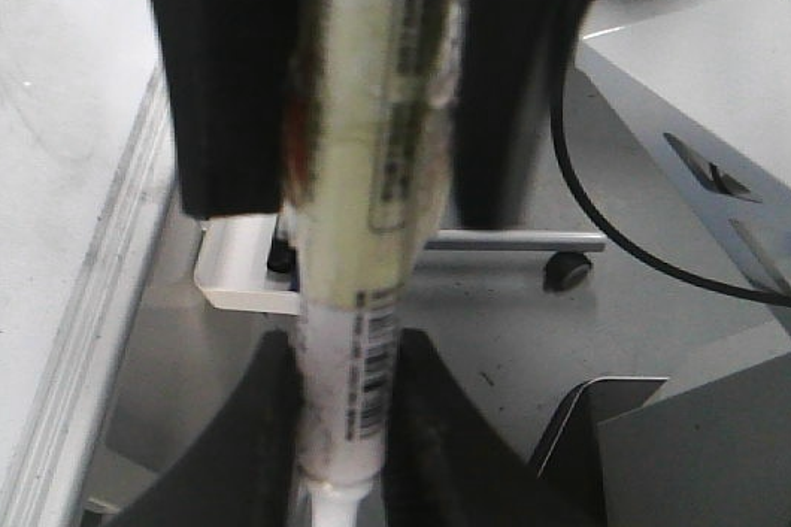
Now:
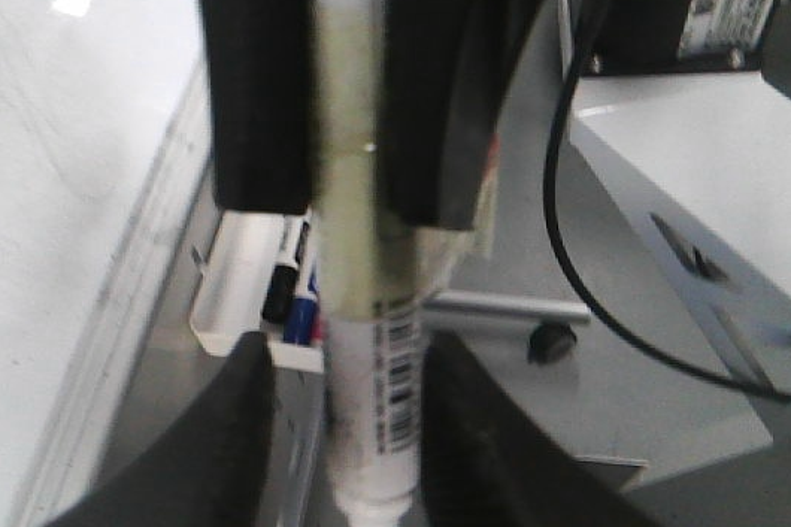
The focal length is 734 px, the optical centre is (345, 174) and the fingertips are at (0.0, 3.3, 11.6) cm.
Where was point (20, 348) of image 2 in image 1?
[3, 316]
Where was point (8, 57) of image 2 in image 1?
out of view
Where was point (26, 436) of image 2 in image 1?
[17, 404]
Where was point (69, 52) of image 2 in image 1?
[41, 13]
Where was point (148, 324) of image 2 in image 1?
[140, 283]
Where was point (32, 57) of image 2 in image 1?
[0, 20]
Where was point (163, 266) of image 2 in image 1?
[153, 223]
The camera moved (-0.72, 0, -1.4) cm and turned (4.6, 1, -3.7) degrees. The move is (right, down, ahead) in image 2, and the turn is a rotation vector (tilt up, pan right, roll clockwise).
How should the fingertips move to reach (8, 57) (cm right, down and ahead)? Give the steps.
In image 1: out of view, so can't triangulate
Depth by eye ~ 25.6 cm
Right of the camera = (x - centre x) * depth / focal length = (8 - 345) * 25.6 / 734 = -11.8 cm
Down from the camera = (y - centre y) * depth / focal length = (57 - 174) * 25.6 / 734 = -4.1 cm
Offset = (right, down, depth) - fingertips = (-11.8, -4.1, 25.6) - (0.0, 3.3, 11.6) = (-11.8, -7.4, 14.0) cm
Between the fingers? no
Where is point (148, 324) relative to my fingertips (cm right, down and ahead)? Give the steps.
In image 1: (140, 283)
Lens distortion: small
Without the rotation = (140, 283) rotated by (-4.6, -1, 3.7) degrees = (114, 331)
Disparity in x = 114 - 148 = -34 px
Pixels from centre = 114 - 345 = -231 px
Depth = (focal length * move right - pixels from centre * move ahead) / disparity = (734 * (-0.72) - (-231) * (-1.4)) / (-34) = (-528.48 - 323.4) / (-34) = -851.88 / (-34) = 25.1 cm
Right of the camera = (x - centre x) * depth / focal length = (148 - 345) * 25.1 / 734 = -6.7 cm
Down from the camera = (y - centre y) * depth / focal length = (324 - 174) * 25.1 / 734 = 5.1 cm
Offset = (right, down, depth) - fingertips = (-6.7, 5.1, 25.1) - (0.0, 3.3, 11.6) = (-6.7, 1.8, 13.5) cm
Between the fingers? no
